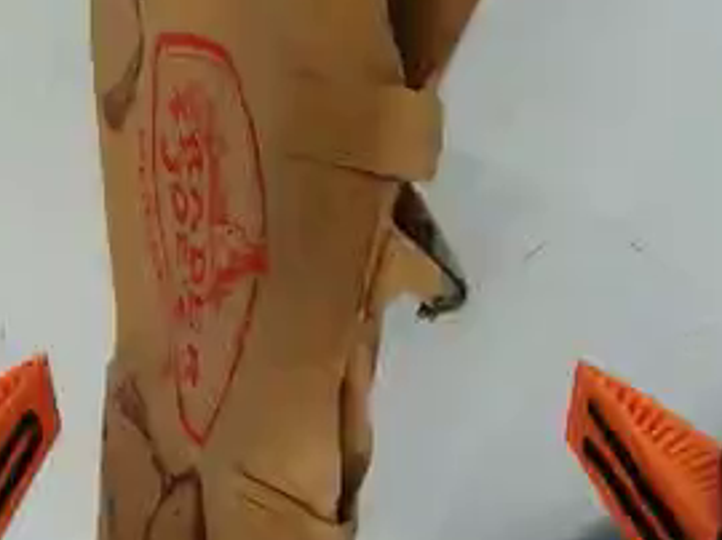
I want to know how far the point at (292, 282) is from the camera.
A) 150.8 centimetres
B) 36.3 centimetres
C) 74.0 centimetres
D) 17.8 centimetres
D) 17.8 centimetres
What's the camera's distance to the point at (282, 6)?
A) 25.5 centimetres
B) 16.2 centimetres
B) 16.2 centimetres
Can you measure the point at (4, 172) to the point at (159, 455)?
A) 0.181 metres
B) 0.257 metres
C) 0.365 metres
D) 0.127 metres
B) 0.257 metres
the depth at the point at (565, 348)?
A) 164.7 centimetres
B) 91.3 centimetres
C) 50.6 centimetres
C) 50.6 centimetres
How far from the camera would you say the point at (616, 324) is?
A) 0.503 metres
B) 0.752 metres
A) 0.503 metres
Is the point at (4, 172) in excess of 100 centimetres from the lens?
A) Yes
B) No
B) No
